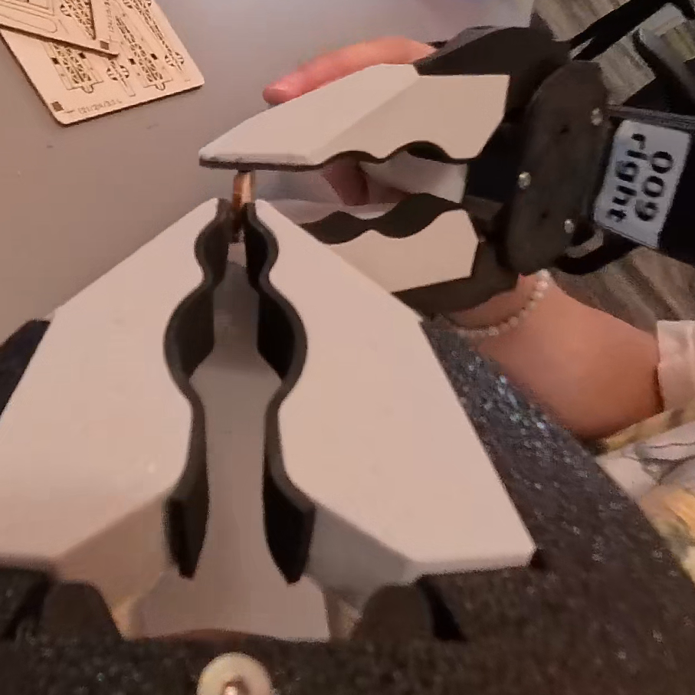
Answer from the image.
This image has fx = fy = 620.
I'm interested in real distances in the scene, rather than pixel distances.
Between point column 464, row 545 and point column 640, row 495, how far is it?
~11.2in
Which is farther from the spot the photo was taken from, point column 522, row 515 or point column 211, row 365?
Point column 211, row 365
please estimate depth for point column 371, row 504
~2.9in
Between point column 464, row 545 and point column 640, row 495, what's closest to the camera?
Point column 464, row 545
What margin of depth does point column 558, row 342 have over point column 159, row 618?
~7.5in
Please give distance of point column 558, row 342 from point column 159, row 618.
~10.9in
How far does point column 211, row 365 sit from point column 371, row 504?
~7.2in
